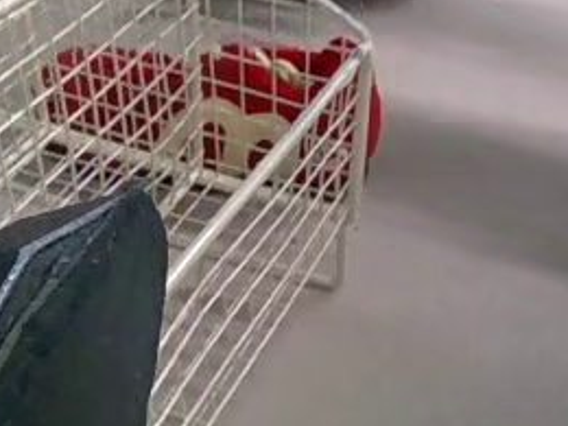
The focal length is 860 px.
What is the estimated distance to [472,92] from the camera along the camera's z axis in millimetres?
440

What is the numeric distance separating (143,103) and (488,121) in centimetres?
17.1

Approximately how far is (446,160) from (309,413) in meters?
0.154

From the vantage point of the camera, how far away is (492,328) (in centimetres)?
31.3

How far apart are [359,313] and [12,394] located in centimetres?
26.3

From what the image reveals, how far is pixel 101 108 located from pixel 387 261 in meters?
0.134

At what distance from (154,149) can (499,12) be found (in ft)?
0.833

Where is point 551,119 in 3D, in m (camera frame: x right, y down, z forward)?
(0.135, -0.048, 0.420)

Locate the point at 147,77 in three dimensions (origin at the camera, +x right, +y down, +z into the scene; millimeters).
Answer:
(-54, -55, 350)

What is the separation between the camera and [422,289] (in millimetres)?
330

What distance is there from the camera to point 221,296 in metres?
0.330

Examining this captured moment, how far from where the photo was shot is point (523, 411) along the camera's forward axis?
0.284 meters

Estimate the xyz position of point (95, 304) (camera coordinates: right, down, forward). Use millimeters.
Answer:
(-16, 8, 77)

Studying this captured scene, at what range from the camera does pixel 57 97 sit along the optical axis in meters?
0.361

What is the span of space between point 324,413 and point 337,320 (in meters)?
0.043

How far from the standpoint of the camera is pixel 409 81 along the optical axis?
17.67 inches

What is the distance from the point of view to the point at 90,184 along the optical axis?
37.4cm

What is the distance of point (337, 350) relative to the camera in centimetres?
30.8
